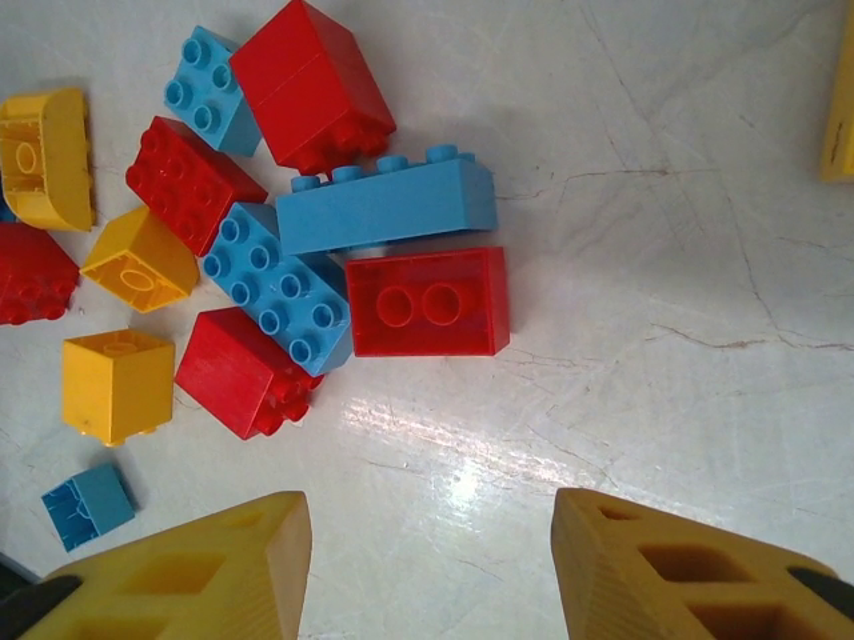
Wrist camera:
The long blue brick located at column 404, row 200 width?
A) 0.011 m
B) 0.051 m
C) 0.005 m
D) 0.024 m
D
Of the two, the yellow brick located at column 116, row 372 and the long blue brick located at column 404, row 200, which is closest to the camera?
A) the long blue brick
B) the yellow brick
A
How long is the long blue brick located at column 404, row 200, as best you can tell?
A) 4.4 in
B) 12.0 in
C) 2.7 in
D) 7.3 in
C
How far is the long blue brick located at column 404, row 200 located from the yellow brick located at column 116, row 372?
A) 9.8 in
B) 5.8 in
B
